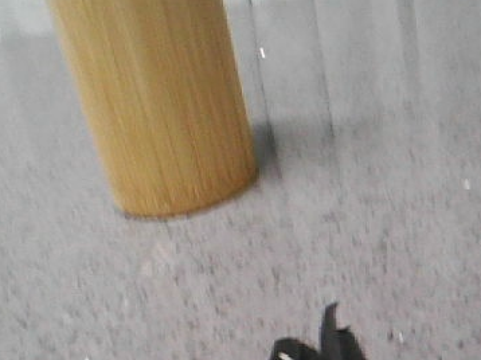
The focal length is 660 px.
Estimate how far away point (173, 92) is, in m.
0.305
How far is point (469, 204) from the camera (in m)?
0.298
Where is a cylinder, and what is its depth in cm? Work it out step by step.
Location: (151, 62)
Opposite edges: (75, 82), (232, 48)
Size in the image = sqrt((232 - 75)**2 + (82 - 48)**2) = 161 px
Actual size ~ 7.5 cm
Depth = focal length * actual size / size in the image = 660 * 7.5 / 161 = 30.7 cm
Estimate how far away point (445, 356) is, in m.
0.218
